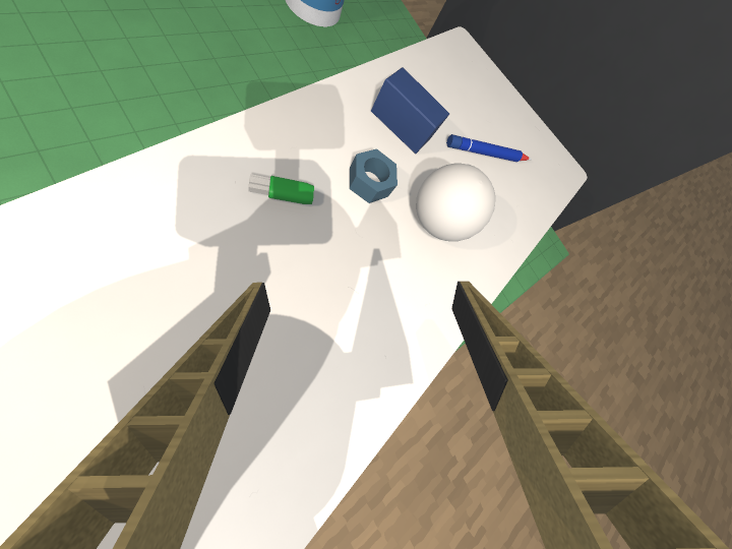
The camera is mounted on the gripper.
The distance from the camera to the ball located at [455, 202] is 0.227 m.
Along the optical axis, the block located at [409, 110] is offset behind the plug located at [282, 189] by 0.045 m.
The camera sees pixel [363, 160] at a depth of 0.253 m.
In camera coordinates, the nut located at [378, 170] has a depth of 0.272 m.
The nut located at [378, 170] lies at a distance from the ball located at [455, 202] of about 0.084 m.
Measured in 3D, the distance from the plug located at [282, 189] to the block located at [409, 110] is 0.145 m.
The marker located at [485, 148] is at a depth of 0.330 m.
